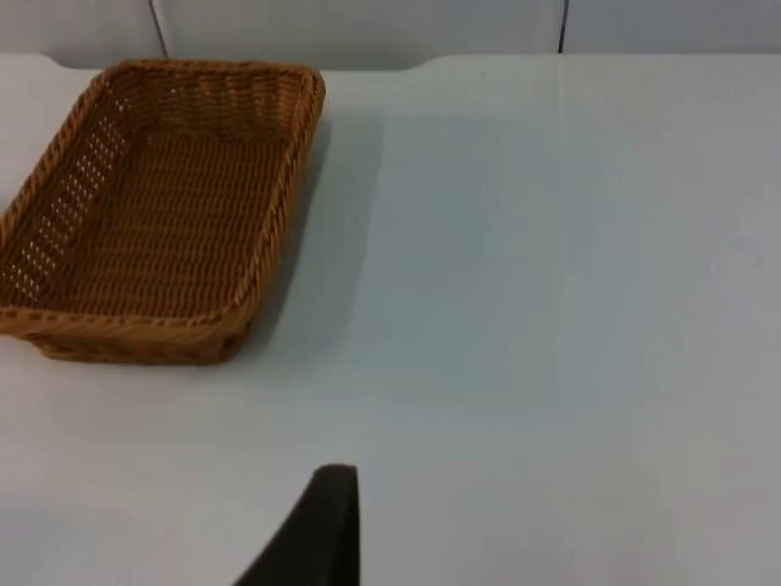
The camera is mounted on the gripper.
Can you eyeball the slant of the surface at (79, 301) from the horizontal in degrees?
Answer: 2°
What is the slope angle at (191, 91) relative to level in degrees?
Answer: 78°
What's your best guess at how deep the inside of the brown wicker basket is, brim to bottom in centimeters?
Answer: 5 centimetres
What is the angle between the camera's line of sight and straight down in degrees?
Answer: 43°
